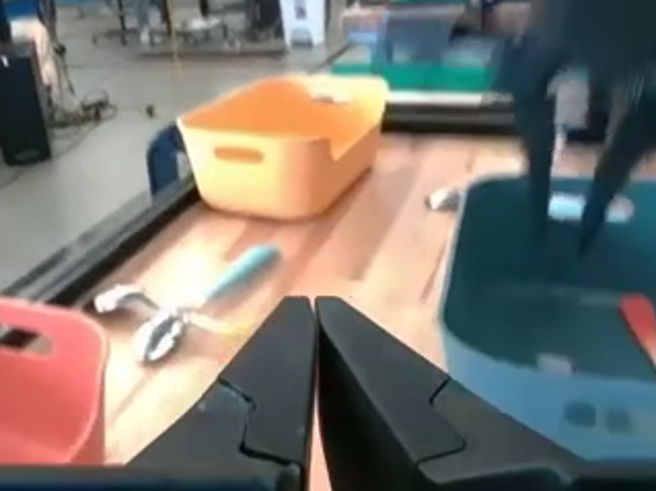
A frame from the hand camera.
What is the depth value of point (504, 356) (centimetres)? Answer: 38.5 cm
What is the depth value of point (181, 155) (centimetres)? Answer: 67.5 cm
What is the depth value of point (362, 395) (centimetres)? Answer: 7.6 cm
What is the depth value of point (42, 383) (centimetres)? Answer: 31.1 cm
